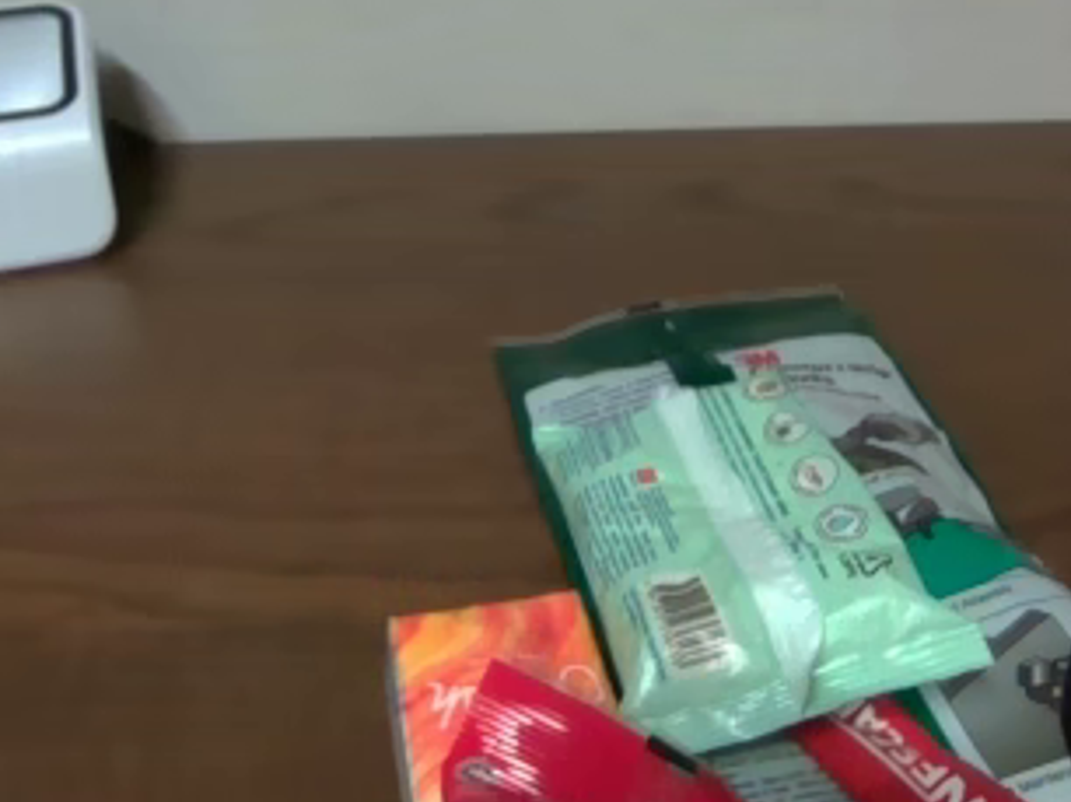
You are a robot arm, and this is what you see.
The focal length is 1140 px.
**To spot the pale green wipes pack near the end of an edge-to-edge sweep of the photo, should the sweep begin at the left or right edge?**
left

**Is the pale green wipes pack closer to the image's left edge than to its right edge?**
no

